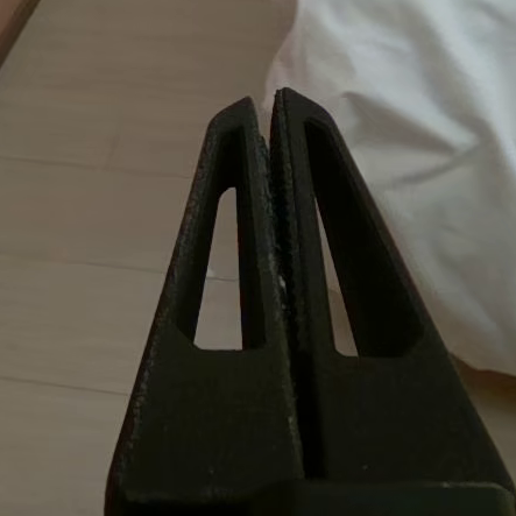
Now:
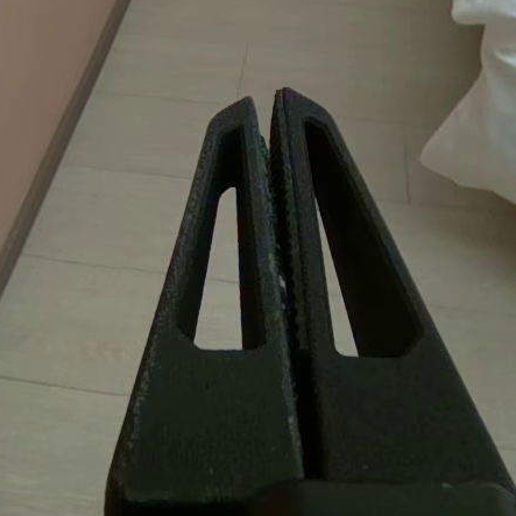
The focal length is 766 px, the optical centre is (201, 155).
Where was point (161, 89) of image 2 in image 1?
[30, 148]
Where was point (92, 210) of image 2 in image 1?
out of view
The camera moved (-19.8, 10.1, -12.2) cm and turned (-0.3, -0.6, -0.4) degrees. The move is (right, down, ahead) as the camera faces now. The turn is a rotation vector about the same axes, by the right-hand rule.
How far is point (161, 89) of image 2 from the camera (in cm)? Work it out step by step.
Match in image 1: (30, 148)
Lens distortion: small
Corrected for the turn = (30, 148) rotated by (0.3, 0.6, 0.4) degrees = (38, 143)
Shift in x = 38 − 161 = -123 px
Pixels from centre = 38 − 201 = -163 px
Depth = (focal length × move right − pixels from centre × move ahead) / shift = (766 × (-19.8) − (-163) × (-12.2)) / (-123) = (-15166.8 − 1988.6) / (-123) = -17155.4 / (-123) = 139.5 cm
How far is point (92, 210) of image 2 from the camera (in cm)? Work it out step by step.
Match in image 1: out of view, so can't triangulate
Depth ≈ 115.1 cm
